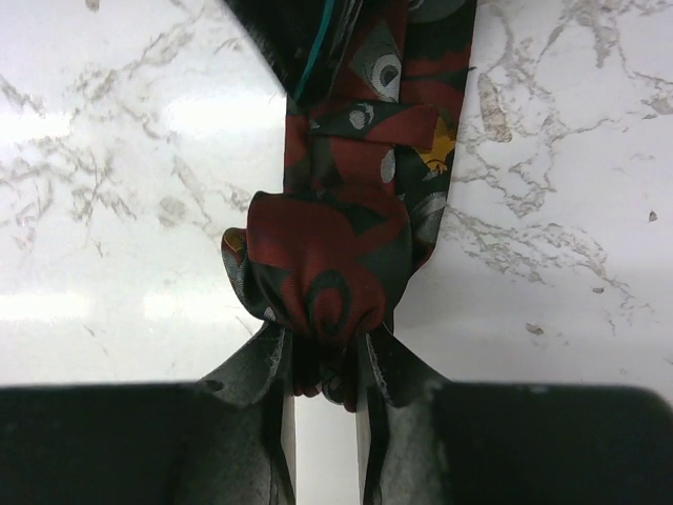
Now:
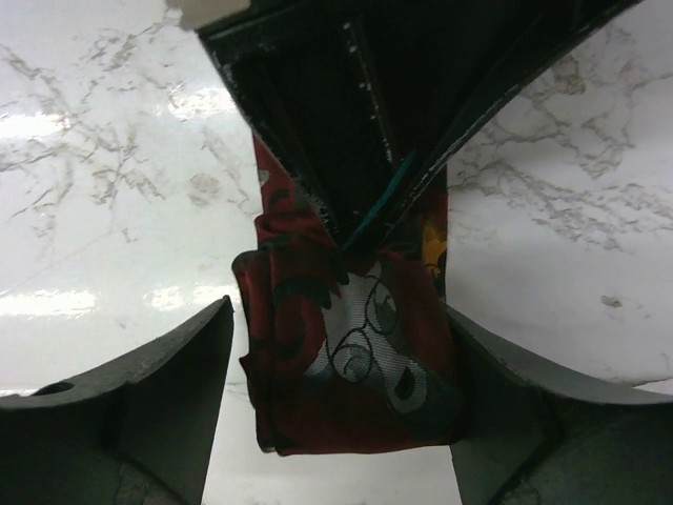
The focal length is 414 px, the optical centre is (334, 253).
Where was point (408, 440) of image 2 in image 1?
moved
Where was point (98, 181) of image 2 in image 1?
[76, 199]
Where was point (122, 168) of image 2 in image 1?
[98, 188]
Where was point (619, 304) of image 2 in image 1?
[542, 332]
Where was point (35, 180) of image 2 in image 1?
[18, 195]
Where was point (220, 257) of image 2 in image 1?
[184, 273]
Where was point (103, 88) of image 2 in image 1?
[85, 116]
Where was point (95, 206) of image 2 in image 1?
[72, 221]
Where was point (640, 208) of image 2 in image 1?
[560, 246]
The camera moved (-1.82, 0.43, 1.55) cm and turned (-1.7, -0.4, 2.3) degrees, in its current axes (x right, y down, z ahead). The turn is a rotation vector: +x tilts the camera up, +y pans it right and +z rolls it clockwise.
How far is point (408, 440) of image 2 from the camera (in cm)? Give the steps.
Same point in image 1: it moved, so can't triangulate
Depth by eye ≈ 10.5 cm
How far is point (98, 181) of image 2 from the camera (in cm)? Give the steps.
Same point in image 1: (76, 199)
Lens distortion: small
Without the rotation = (76, 199) rotated by (1.7, 0.4, -2.3) degrees = (77, 197)
Shift in x = 77 - 98 = -21 px
Pixels from centre = 77 - 334 = -257 px
Depth = (focal length · move right - pixels from centre · move ahead) / shift = (414 · (-1.82) - (-257) · 1.55) / (-21) = (-753.48 - (-398.35)) / (-21) = -355.13 / (-21) = 16.9 cm
